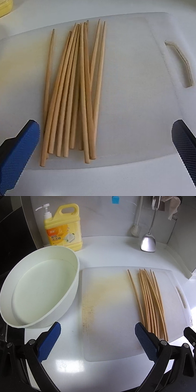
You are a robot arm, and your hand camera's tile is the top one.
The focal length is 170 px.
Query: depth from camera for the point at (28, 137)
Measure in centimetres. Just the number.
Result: 9.9
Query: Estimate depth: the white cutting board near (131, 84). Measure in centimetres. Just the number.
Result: 23.7
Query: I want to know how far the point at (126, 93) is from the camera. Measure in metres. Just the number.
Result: 0.233
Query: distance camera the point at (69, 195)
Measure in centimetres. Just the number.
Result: 18.5
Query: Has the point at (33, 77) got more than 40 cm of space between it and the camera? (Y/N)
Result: N
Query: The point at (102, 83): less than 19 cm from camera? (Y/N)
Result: N
